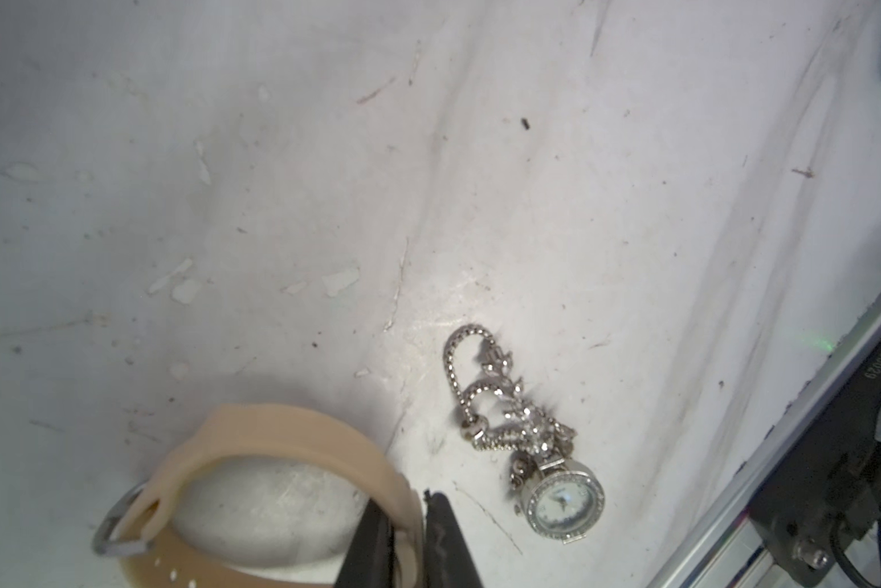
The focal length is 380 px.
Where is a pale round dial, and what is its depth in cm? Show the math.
Pixel: (563, 503)
Endpoints: (535, 506), (595, 506)
Apparent span = 595 - 535 = 60 px
Actual span ~ 2.0 cm
Distance from the camera = focal length * actual span / apparent span = 380 * 2.0 / 60 = 12.7 cm
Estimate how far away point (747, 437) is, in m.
0.168
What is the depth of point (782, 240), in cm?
15.0
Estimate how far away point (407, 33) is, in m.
0.095
